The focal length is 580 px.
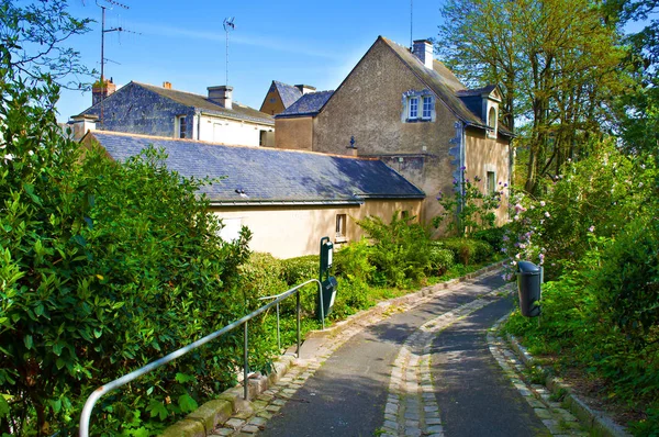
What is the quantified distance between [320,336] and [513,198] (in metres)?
4.62

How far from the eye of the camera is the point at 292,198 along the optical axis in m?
19.0

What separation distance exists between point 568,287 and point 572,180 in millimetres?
2997

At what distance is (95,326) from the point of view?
11.8 feet

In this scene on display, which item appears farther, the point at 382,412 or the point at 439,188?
the point at 439,188

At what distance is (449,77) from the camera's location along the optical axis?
32.3 meters

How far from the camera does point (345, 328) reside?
36.3 feet

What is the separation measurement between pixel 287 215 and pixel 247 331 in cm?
1318

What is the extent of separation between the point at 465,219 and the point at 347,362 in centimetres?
1676

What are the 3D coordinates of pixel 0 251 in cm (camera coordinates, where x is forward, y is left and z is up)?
(299, 168, -17)

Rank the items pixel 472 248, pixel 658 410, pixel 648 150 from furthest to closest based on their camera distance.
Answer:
pixel 472 248, pixel 648 150, pixel 658 410

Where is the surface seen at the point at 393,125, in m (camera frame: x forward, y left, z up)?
(26.56, -2.92, 4.22)

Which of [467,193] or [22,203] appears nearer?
[22,203]

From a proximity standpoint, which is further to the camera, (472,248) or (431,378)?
(472,248)

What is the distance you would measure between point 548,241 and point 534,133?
22.1 meters

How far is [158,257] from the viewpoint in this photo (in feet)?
14.7

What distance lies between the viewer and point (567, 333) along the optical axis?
320 inches

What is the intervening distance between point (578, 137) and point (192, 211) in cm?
3187

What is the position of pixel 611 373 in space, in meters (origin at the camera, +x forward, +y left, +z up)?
(5.91, -2.85, -1.57)

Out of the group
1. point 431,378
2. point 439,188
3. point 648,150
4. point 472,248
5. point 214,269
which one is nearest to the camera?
point 214,269

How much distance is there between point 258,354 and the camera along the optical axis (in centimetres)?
621

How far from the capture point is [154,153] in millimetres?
6867

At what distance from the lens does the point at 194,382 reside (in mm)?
5008
